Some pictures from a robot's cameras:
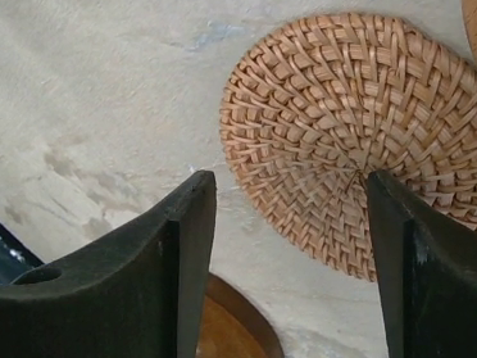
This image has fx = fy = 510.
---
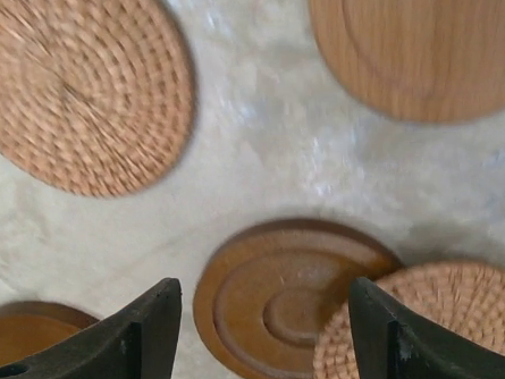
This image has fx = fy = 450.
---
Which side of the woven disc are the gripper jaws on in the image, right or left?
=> right
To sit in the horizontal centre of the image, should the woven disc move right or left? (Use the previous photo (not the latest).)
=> left
